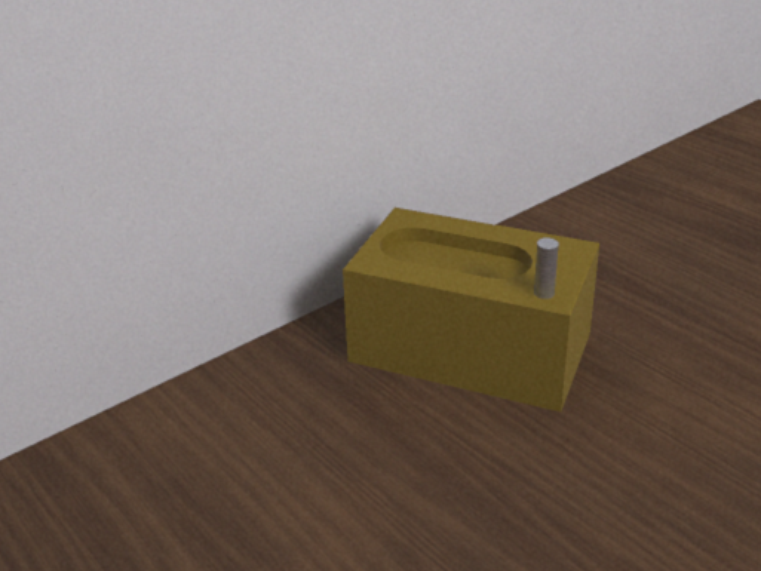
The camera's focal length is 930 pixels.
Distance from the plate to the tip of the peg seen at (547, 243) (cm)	2.5
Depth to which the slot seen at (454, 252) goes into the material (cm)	0.8
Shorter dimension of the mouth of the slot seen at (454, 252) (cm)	3.1
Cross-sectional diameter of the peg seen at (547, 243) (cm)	0.9
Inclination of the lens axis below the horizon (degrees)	33
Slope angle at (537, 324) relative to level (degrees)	90
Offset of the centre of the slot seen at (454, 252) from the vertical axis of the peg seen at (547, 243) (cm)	5.1
